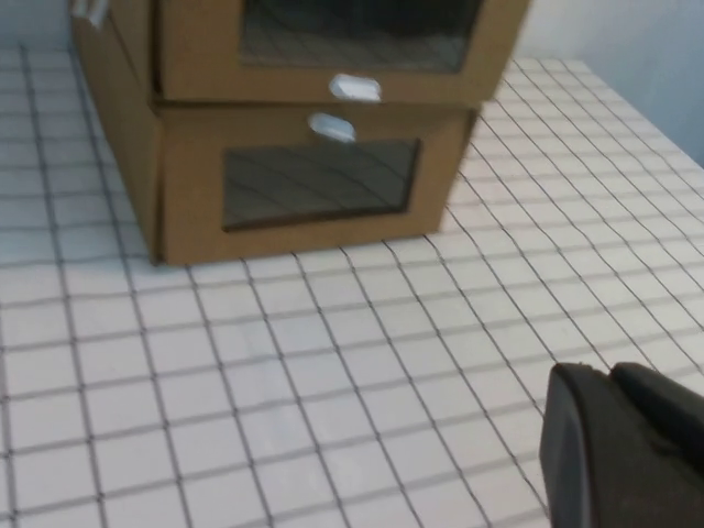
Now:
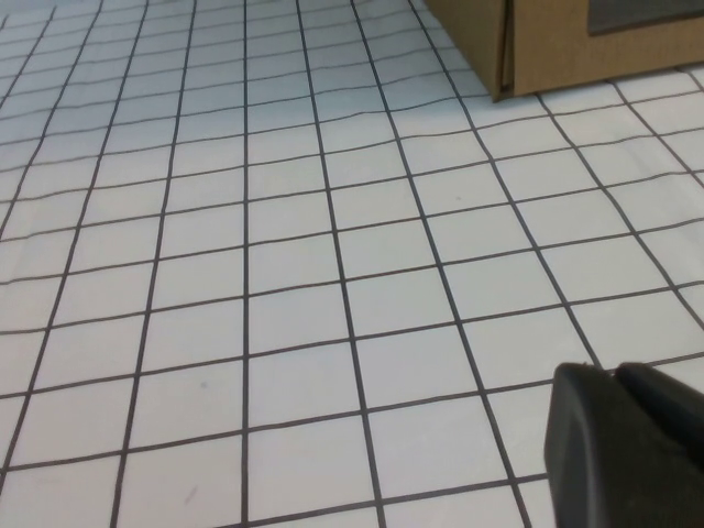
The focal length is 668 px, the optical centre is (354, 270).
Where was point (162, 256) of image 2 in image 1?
out of view
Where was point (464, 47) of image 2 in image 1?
[134, 204]
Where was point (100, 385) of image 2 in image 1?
out of view
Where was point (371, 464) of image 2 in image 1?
out of view
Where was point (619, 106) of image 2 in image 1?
[245, 285]
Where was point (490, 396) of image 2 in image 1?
out of view
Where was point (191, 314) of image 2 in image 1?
out of view
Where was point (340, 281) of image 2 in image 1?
[1, 455]
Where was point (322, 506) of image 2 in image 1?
out of view
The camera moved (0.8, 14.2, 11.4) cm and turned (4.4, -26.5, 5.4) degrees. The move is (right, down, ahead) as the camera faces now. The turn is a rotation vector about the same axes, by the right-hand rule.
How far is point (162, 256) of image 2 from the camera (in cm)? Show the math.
In image 1: out of view, so can't triangulate
Estimated depth ≈ 33.5 cm
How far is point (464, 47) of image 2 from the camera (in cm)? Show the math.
In image 1: (134, 204)
Lens distortion: small
Without the rotation = (134, 204) rotated by (-4.4, 26.5, -5.4) degrees = (448, 264)
Disparity in y = 264 - 47 = 217 px
Pixels from centre = 264 - 270 = -6 px
Depth = (focal length · move down - pixels from centre · move ahead) / disparity = (668 · 14.2 - (-6) · 11.4) / 217 = (9485.6 - (-68.4)) / 217 = 9554 / 217 = 44.0 cm
